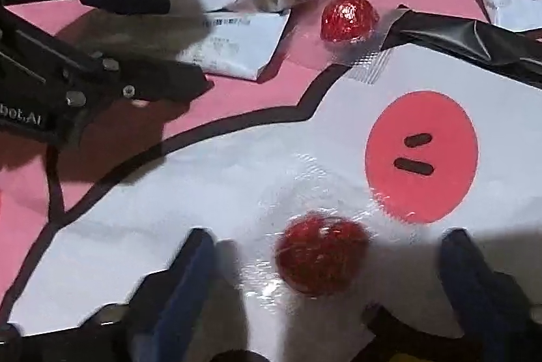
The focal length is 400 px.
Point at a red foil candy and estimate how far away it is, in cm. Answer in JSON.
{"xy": [321, 252], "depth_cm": 12.5}
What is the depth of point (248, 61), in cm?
17.1
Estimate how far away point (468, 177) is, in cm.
13.6
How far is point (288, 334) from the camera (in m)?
0.111
